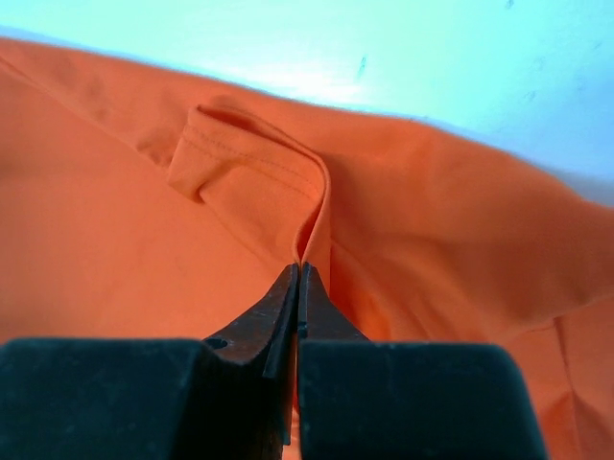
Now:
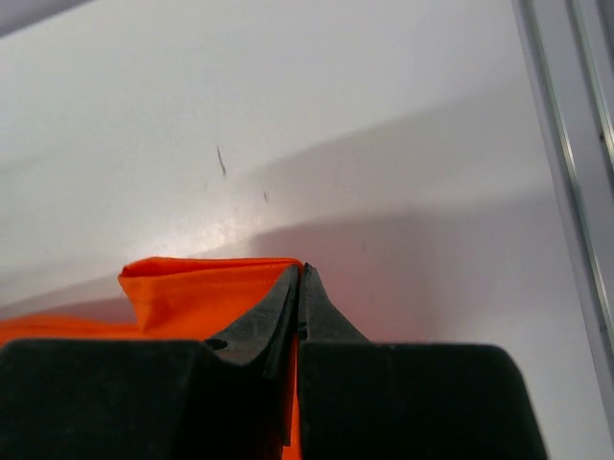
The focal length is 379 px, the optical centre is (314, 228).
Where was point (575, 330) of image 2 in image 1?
out of view
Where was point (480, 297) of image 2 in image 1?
out of view
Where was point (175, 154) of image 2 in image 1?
out of view
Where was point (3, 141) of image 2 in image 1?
out of view
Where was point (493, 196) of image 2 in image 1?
out of view
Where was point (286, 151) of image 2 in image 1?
out of view
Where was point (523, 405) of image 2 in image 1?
on the gripper
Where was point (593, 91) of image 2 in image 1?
out of view
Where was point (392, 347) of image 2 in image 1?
on the gripper
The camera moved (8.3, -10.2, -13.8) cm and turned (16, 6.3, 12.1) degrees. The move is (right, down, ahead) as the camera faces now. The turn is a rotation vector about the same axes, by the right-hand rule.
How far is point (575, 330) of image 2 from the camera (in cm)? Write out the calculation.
In image 1: out of view, so can't triangulate
Depth by eye: about 27.0 cm
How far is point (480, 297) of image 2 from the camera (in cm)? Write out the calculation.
In image 1: out of view, so can't triangulate
Depth by eye: about 28.1 cm
